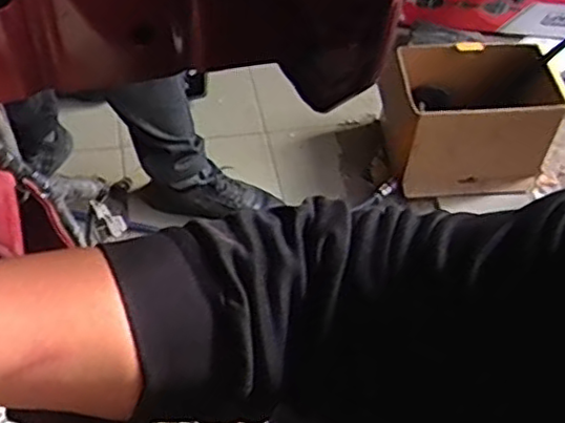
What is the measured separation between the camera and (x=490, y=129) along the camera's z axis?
1.310 m

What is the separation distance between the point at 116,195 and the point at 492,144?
0.729 m

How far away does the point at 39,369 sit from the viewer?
0.328 meters

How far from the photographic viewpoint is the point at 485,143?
1.330m

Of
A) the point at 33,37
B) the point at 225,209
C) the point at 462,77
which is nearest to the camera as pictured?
the point at 33,37

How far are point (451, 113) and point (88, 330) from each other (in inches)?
41.33

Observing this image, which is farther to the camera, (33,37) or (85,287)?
(85,287)

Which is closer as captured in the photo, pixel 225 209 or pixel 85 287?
pixel 85 287

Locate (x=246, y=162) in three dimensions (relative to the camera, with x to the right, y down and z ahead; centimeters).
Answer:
(-7.6, -10.3, 145.2)

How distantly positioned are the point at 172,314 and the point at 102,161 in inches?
43.61

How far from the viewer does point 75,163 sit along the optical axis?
4.521 ft

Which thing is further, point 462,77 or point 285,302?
point 462,77

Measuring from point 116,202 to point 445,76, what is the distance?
707 millimetres

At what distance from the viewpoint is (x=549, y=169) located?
5.026ft

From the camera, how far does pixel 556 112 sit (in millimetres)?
1289

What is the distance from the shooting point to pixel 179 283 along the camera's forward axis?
0.355 metres

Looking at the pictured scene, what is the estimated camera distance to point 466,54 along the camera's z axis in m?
1.377

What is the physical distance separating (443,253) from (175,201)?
1.000 meters

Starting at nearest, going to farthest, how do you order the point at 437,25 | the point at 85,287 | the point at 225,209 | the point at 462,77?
the point at 85,287 < the point at 225,209 < the point at 462,77 < the point at 437,25

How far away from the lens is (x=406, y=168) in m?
1.359

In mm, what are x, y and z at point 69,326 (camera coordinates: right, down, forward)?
(-102, 56, 331)

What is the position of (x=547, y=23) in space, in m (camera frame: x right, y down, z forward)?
(0.672, -0.476, 1.779)

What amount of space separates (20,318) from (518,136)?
46.00 inches
